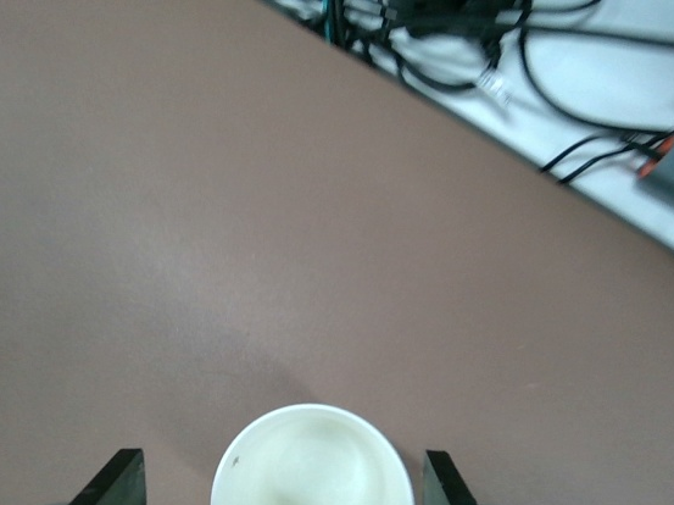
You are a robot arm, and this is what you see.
Compute the x-y correction (tool frame, no approach) needed to point the gripper at the cup at (312, 500). Roughly is fine. right: 1cm / down: 6cm
How much farther forward along the gripper's pointing direction is the cup at (312, 500) than the fingertips? Roughly is fine. about 9cm
